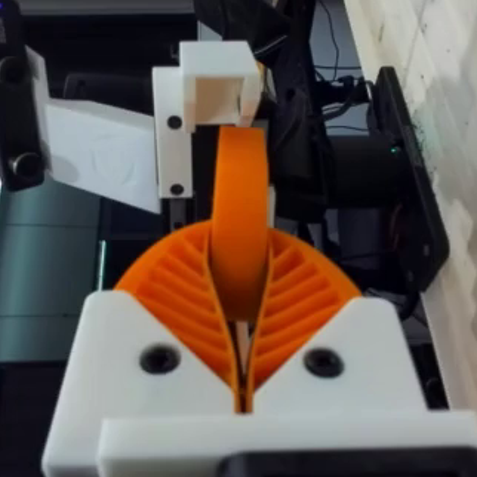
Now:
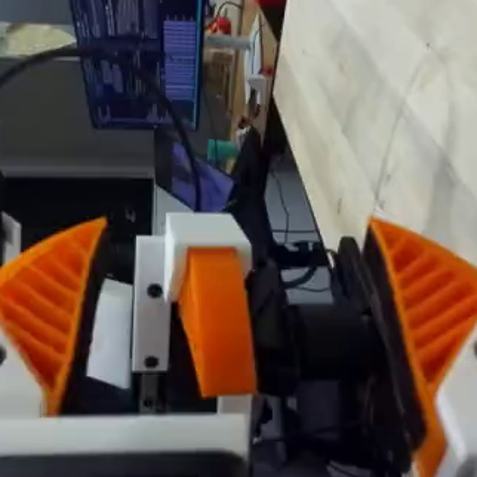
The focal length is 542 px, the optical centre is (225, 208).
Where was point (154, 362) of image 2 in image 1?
[180, 189]
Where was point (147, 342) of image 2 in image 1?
[171, 171]
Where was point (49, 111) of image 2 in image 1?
out of view
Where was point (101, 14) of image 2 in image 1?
out of view
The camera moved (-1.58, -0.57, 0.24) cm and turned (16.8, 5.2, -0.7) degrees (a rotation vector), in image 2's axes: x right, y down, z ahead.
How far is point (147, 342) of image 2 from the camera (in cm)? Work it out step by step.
Match in image 1: (171, 171)
Lens distortion: small
Without the rotation = (171, 171) rotated by (-16.8, -5.2, 0.7) degrees = (118, 332)
Parallax in x = 118 - 147 = -29 px
Pixels from centre = 118 - 225 = -107 px
Depth = (focal length * move right - pixels from centre * move ahead) / parallax = (542 * (-1.58) - (-107) * 0.24) / (-29) = (-856.36 - (-25.68)) / (-29) = -830.68 / (-29) = 28.6 cm
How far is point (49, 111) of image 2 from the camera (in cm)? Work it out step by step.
Match in image 1: out of view, so can't triangulate
Estimated depth ~ 307.4 cm
